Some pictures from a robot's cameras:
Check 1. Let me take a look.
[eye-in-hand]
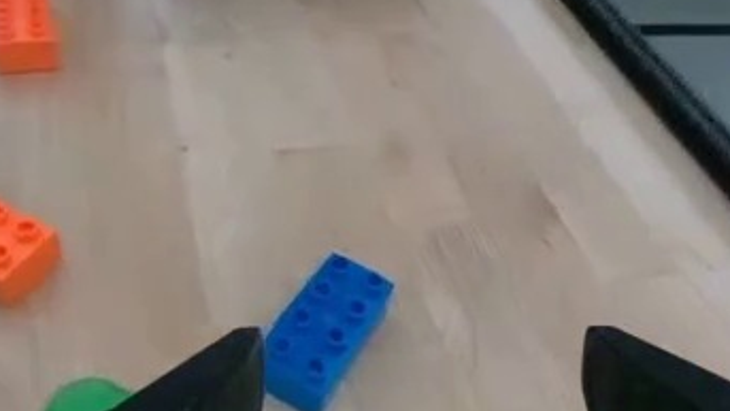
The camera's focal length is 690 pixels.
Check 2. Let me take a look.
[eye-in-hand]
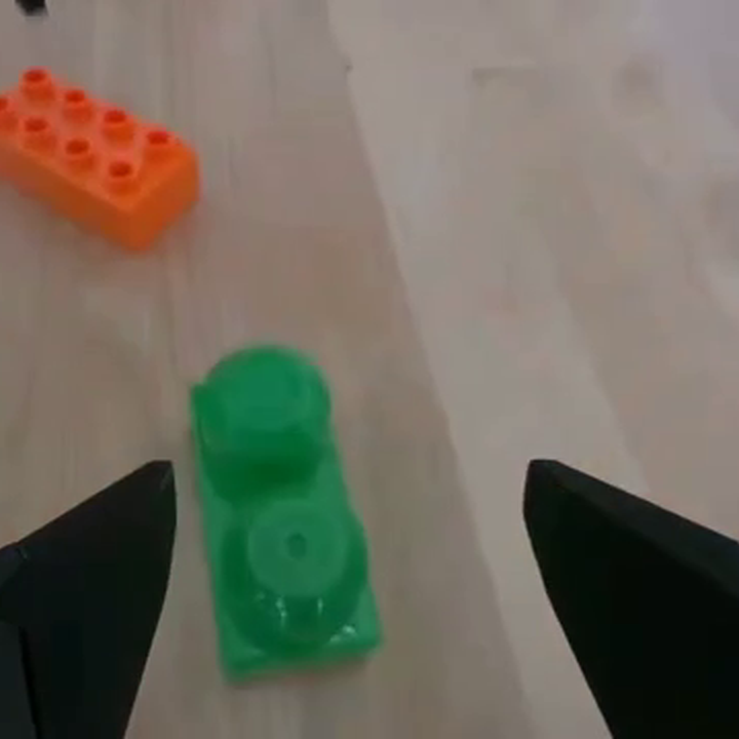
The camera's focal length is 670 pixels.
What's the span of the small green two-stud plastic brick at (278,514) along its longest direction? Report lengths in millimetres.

61 mm.

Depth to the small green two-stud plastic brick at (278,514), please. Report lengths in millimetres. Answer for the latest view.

117 mm.

